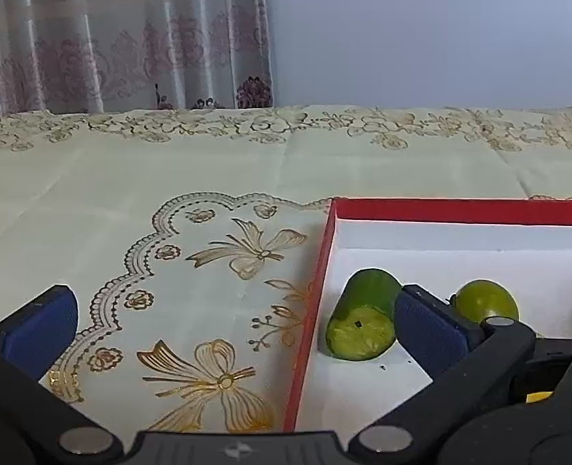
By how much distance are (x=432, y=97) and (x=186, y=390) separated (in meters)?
1.07

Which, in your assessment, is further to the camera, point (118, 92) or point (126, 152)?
point (118, 92)

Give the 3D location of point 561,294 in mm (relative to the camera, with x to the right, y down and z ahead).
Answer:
(161, 40, 267)

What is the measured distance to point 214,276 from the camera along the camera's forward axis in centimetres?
30.6

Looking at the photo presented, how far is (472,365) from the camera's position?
0.09m

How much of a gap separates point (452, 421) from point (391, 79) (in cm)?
118.7

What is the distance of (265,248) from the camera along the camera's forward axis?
331 millimetres

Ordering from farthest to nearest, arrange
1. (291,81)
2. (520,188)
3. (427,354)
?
(291,81), (520,188), (427,354)

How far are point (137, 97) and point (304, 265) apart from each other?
0.80 m

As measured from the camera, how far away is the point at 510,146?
0.47 metres

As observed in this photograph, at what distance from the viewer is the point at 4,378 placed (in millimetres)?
74

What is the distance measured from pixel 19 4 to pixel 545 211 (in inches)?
34.00

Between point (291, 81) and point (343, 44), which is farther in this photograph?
point (291, 81)

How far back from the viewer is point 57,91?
87.6cm

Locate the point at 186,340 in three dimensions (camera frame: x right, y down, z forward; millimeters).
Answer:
(-50, 57, 256)

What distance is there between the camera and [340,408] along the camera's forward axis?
21.5 cm

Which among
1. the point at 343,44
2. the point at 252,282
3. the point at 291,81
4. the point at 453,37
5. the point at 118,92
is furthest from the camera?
the point at 291,81

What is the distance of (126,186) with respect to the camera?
41.9 cm

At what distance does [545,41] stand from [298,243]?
92.8 centimetres

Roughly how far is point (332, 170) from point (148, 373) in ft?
0.83

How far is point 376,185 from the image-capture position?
40.7 cm

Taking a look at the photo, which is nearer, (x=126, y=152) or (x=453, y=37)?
(x=126, y=152)

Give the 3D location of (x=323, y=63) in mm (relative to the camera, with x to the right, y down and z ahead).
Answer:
(99, -418, 1224)
